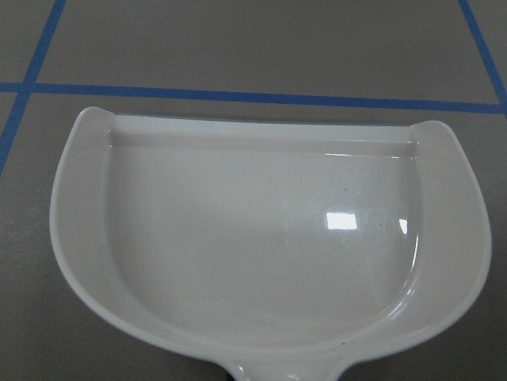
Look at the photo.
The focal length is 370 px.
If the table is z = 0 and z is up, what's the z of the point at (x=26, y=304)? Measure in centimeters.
Relative to the table, the height of the point at (x=26, y=304) is 0.0 cm.
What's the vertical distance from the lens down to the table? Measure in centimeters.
The camera is 23.1 cm above the table.
